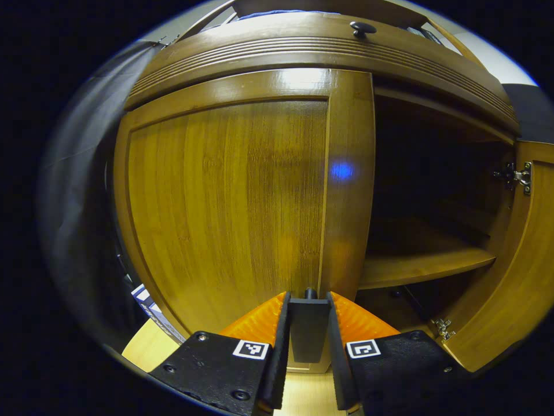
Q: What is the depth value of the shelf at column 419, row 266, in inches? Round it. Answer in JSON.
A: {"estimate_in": 6}
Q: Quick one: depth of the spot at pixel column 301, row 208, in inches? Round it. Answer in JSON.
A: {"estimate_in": 5}
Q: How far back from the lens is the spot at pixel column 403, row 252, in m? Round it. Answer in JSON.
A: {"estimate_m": 0.20}
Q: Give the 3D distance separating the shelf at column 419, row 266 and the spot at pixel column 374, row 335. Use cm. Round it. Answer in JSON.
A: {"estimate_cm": 16}
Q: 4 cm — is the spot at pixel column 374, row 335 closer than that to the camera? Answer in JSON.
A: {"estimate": false}
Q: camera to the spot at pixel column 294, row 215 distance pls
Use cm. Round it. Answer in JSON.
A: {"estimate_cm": 14}
